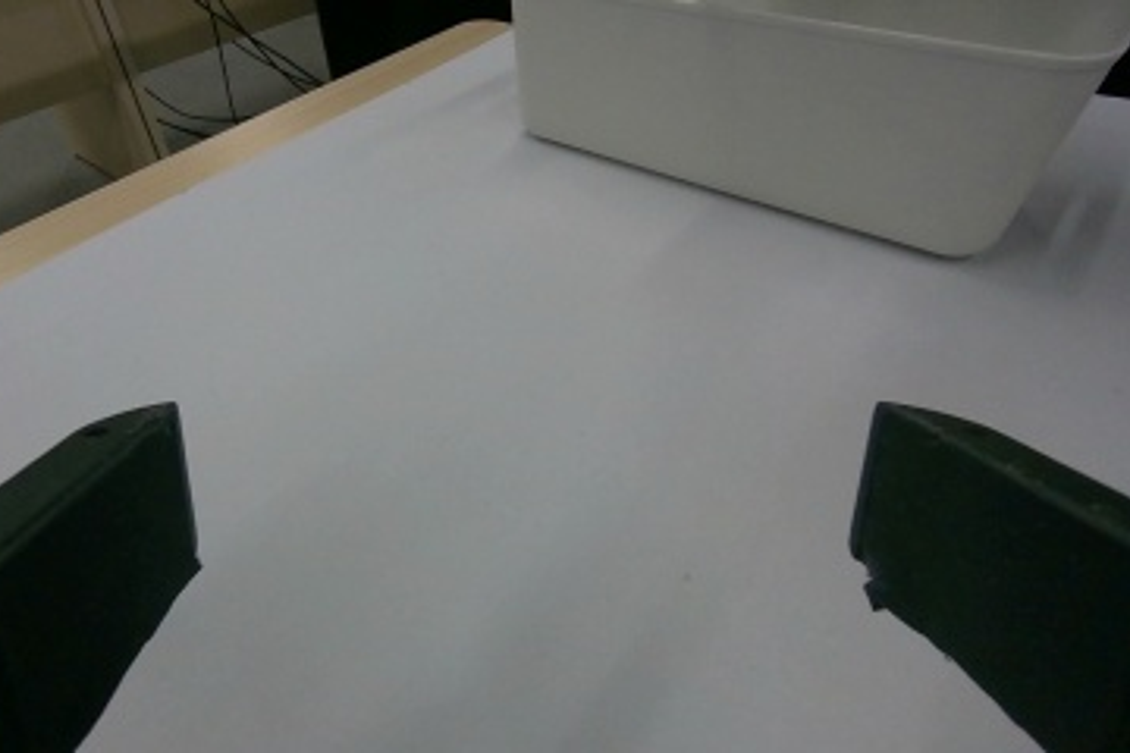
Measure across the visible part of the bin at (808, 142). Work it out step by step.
True size ≈ 25.9 cm
Opposite edges: (528, 128), (1071, 128)
Size in pixels = 1071 - 528 = 543 px
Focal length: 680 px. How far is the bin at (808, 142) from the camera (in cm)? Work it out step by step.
Depth = focal length × true size / size in pixels = 680 × 25.9 / 543 = 32.4 cm
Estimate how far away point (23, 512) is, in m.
0.063
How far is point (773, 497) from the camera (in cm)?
23.4
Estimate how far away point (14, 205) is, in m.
1.825
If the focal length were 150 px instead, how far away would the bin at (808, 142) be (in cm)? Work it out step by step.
Depth = focal length × true size / size in pixels = 150 × 25.9 / 543 = 7.2 cm
